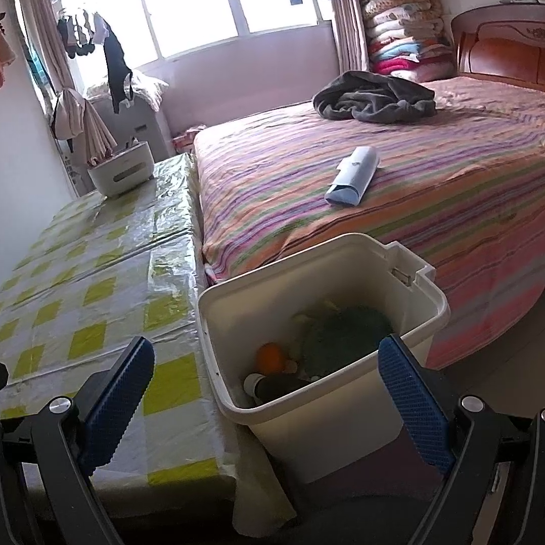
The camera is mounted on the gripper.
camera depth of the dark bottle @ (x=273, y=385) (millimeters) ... 352
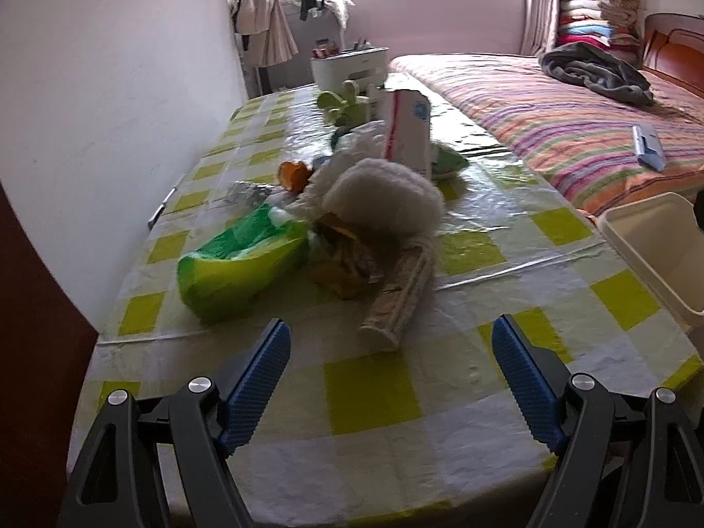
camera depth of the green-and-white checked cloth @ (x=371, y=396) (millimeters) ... 183
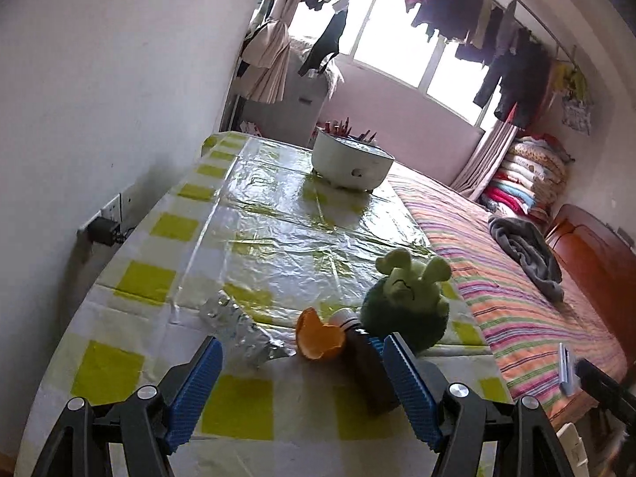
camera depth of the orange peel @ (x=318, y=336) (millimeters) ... 234
